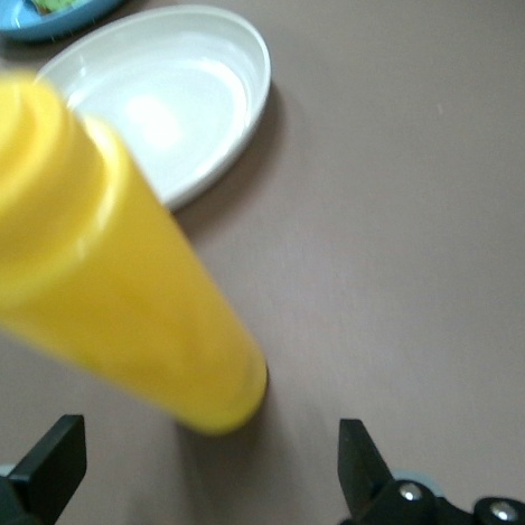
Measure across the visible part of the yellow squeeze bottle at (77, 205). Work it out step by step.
Real size ≈ 4.6 cm
Edge pixels: (25, 340), (107, 128)
Apparent size = √((107 − 25)² + (340 − 128)²) = 227 px
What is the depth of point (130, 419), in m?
0.203
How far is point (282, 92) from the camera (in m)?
0.286
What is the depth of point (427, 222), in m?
0.212
